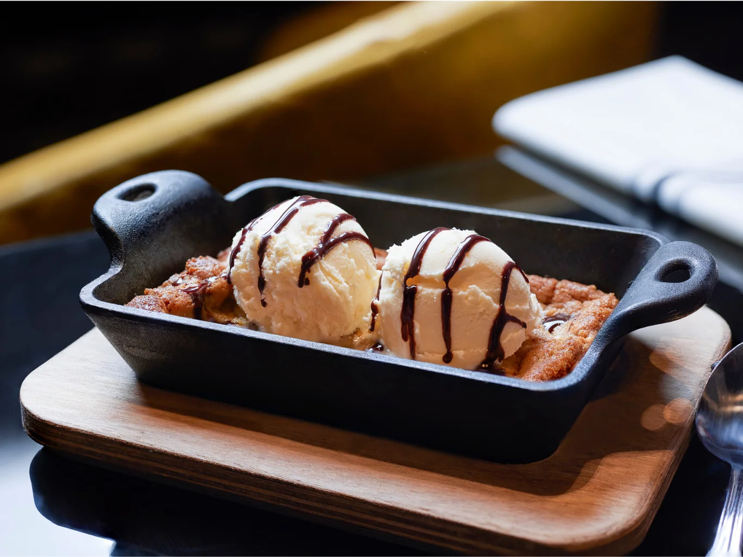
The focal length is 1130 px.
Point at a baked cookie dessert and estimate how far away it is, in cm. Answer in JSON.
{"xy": [387, 296], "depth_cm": 37.5}
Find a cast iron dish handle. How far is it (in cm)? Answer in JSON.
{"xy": [161, 220], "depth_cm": 41.8}
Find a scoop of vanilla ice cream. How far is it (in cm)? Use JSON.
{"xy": [464, 300], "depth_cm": 36.5}
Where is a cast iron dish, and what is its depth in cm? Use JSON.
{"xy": [361, 375], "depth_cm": 34.4}
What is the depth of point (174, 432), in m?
0.363
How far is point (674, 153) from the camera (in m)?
0.529
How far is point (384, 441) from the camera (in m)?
0.355
